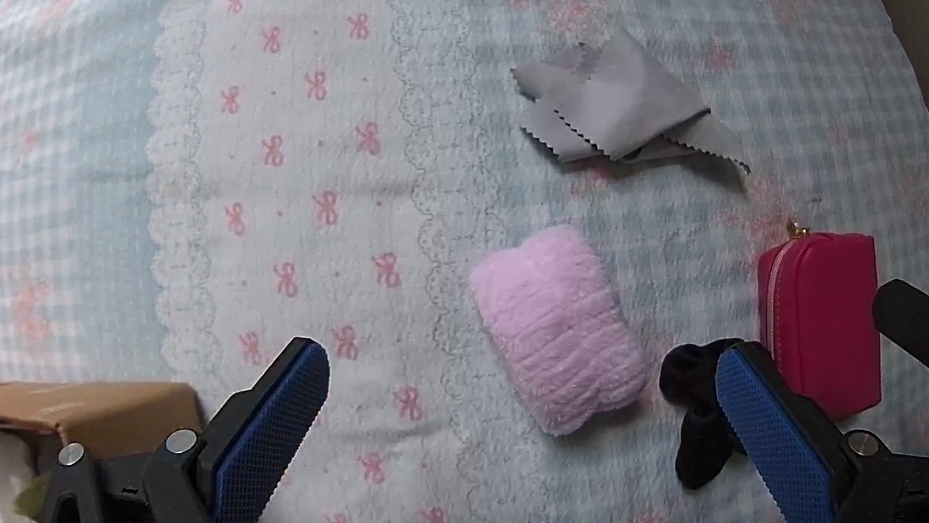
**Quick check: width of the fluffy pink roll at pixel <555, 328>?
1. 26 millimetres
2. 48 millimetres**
2

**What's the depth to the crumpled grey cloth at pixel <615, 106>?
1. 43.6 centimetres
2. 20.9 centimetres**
2

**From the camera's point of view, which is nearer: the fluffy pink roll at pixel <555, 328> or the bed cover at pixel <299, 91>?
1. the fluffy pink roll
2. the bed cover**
1

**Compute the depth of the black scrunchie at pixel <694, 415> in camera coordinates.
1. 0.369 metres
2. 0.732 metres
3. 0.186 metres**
3

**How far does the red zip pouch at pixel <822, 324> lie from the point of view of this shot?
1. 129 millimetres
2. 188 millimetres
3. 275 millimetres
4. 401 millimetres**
2

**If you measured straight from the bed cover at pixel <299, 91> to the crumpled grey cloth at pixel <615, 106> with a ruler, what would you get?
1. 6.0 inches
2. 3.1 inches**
1

